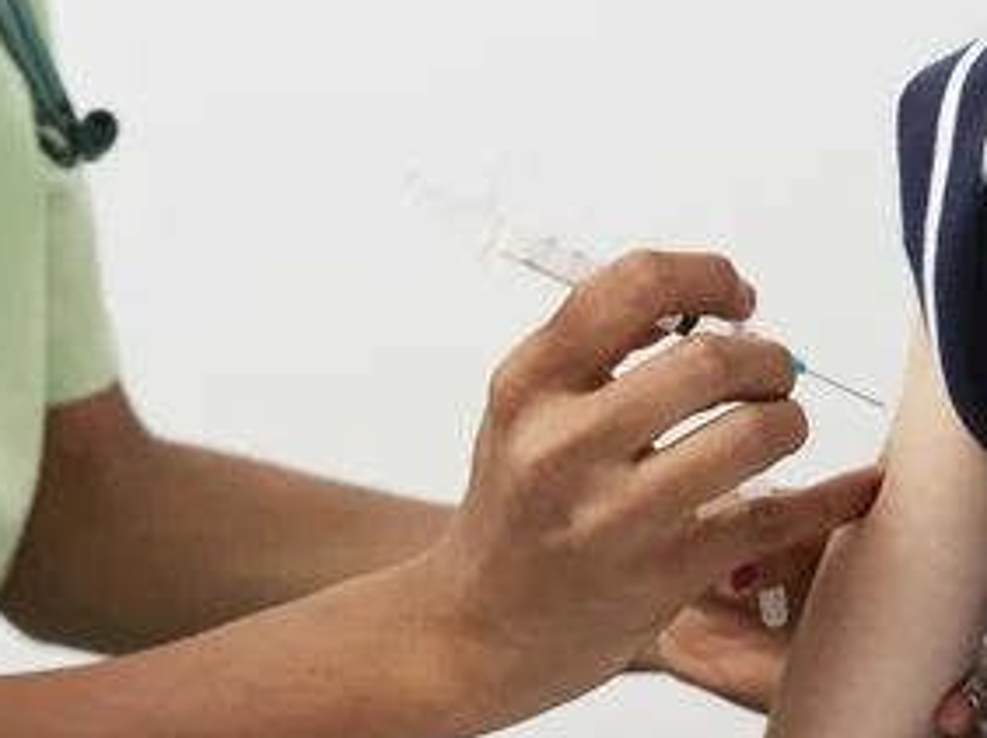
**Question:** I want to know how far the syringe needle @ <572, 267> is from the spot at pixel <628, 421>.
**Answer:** 10.6 cm

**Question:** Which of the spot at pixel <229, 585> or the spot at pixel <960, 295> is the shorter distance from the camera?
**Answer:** the spot at pixel <960, 295>

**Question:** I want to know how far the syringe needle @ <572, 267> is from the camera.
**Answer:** 90.3 cm

